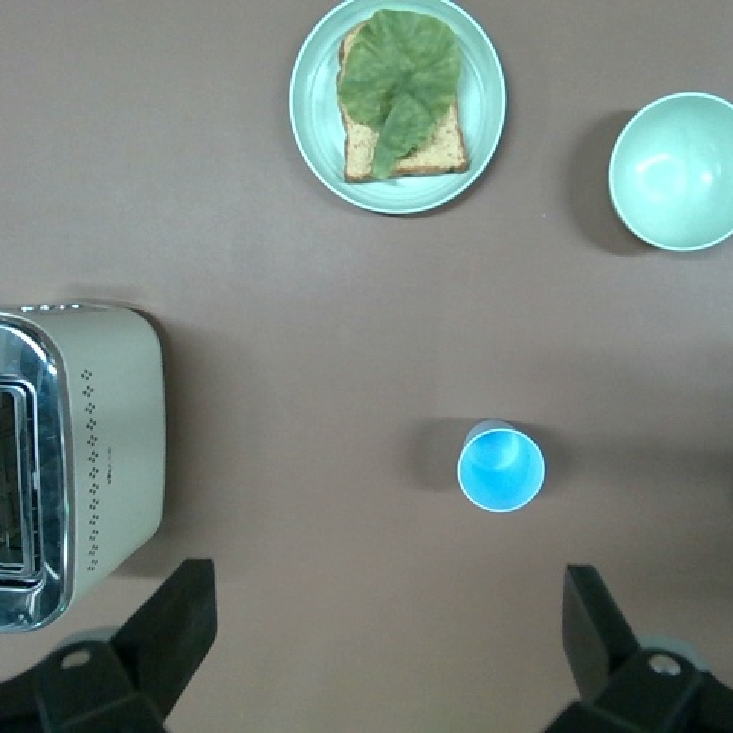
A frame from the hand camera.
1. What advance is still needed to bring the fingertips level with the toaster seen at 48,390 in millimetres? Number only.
271
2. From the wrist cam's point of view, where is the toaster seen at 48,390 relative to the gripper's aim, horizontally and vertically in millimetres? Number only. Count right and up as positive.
[-270, 26]
